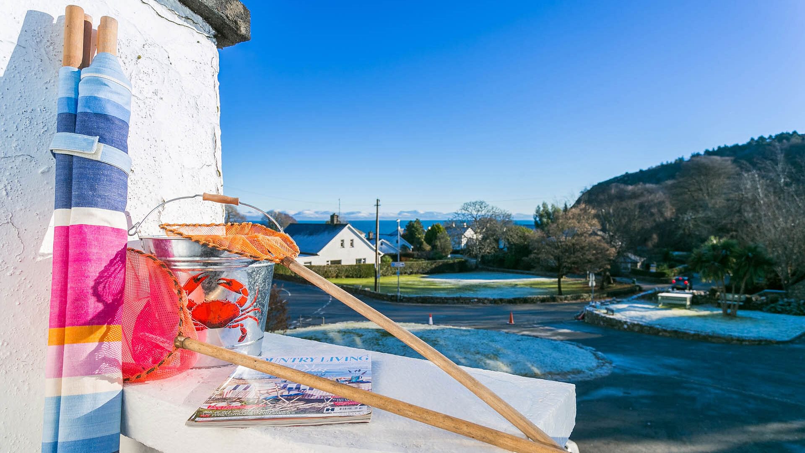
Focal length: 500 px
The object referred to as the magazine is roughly 284mm long.
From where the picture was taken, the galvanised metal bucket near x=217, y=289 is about 883mm away.
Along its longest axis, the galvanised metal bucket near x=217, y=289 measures 314mm.
